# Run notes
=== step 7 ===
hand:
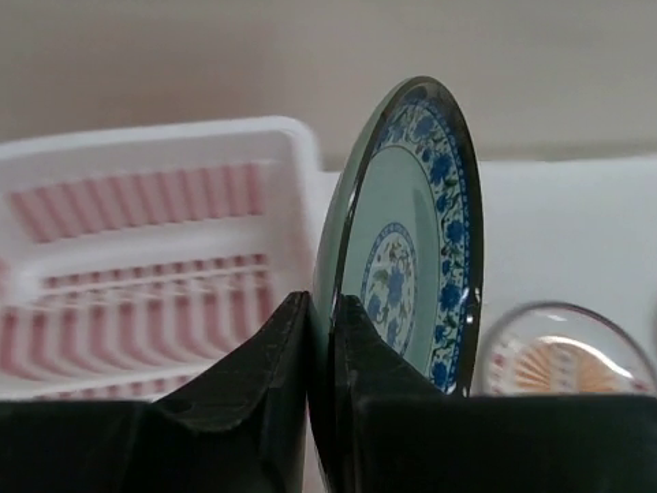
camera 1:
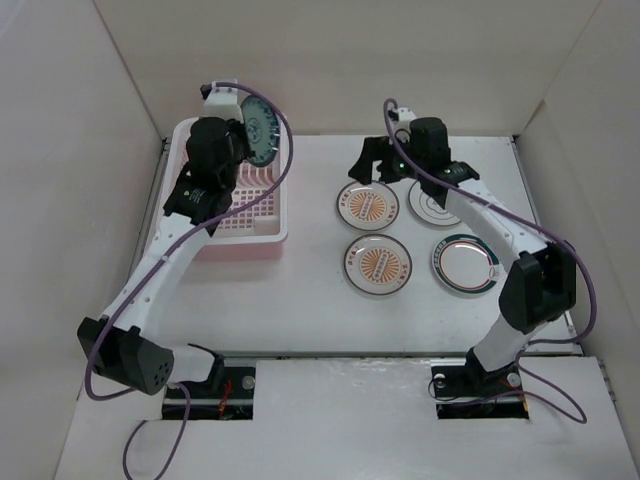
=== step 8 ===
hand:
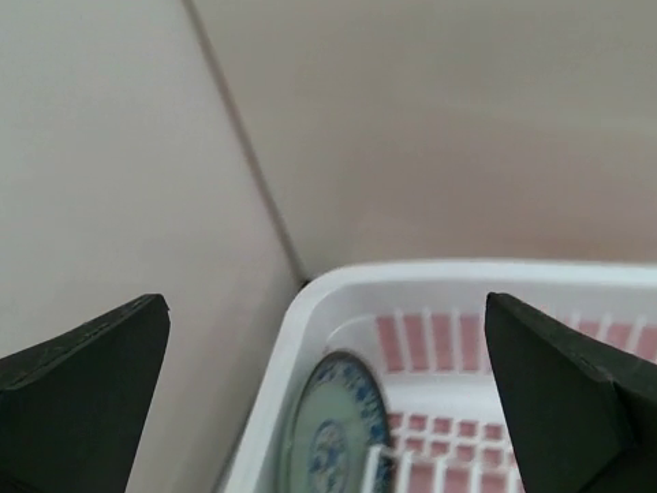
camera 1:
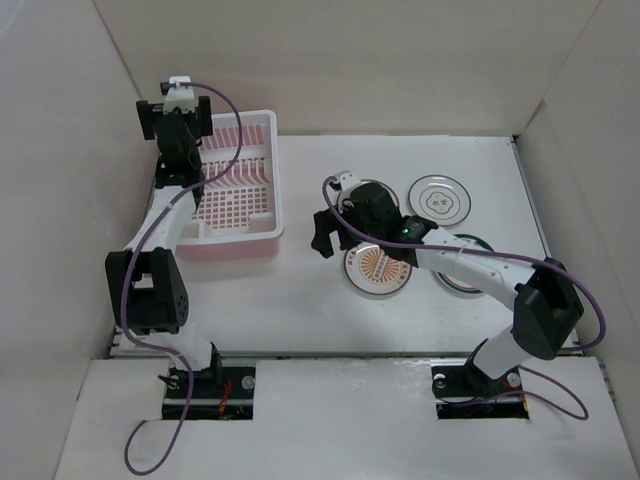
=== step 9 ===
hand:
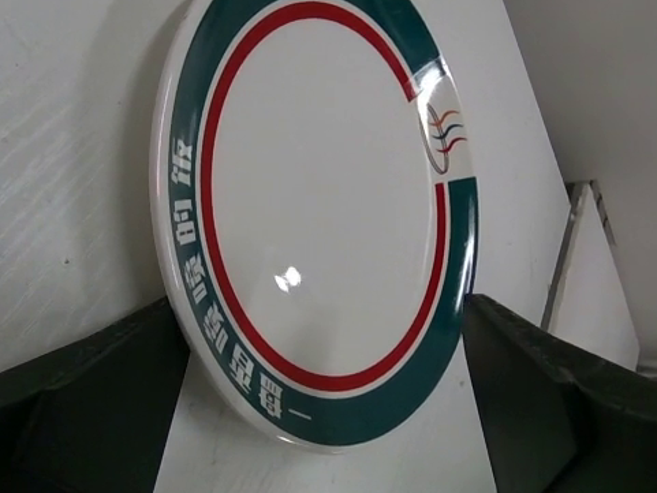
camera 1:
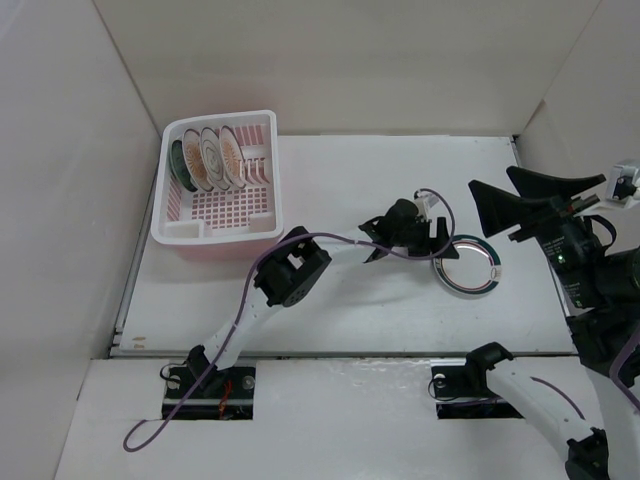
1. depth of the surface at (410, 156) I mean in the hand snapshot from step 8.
41.9 centimetres.
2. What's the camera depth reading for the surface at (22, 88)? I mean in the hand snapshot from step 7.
49.8 centimetres.
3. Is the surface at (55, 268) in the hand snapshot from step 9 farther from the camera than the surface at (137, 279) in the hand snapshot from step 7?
No.
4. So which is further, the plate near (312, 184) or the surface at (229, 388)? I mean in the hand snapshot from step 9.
The plate near (312, 184).
